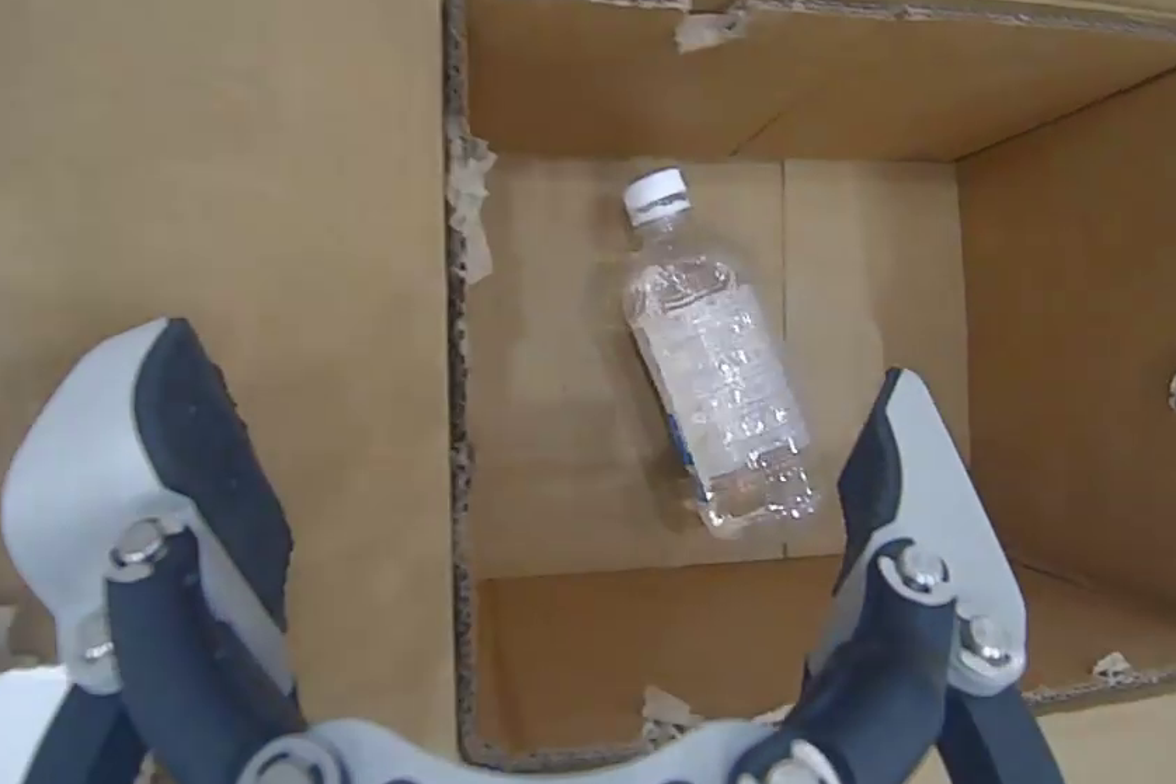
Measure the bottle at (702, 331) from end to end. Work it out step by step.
True size ~ 18.7 cm
Opposite edges: (646, 175), (771, 519)
Apparent size = sqrt((771 - 646)**2 + (519 - 175)**2) = 366 px
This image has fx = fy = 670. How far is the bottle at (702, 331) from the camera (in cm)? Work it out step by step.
Depth = focal length * true size / apparent size = 670 * 18.7 / 366 = 34.2 cm
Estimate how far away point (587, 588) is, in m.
0.336
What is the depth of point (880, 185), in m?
0.382
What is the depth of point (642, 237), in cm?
36.1
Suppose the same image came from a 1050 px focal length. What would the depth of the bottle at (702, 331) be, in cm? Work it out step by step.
Depth = focal length * true size / apparent size = 1050 * 18.7 / 366 = 53.6 cm
